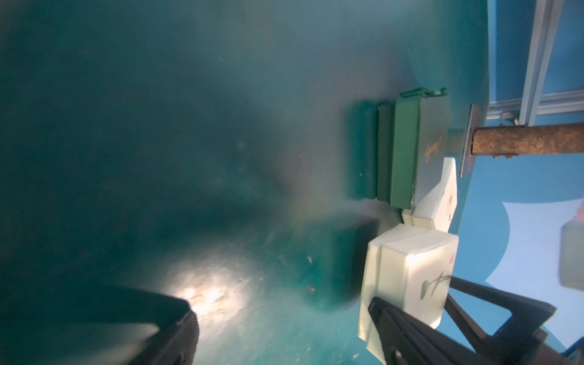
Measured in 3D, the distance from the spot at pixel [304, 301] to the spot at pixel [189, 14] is 160 mm.
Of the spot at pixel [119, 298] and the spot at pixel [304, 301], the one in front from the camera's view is the spot at pixel [119, 298].
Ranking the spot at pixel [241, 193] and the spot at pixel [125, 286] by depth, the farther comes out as the spot at pixel [241, 193].
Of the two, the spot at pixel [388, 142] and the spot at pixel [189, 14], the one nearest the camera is the spot at pixel [189, 14].
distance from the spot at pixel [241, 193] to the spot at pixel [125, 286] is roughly 55 mm
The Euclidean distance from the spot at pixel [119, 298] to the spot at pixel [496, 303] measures 262 mm.
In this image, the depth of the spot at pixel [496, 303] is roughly 172 mm.
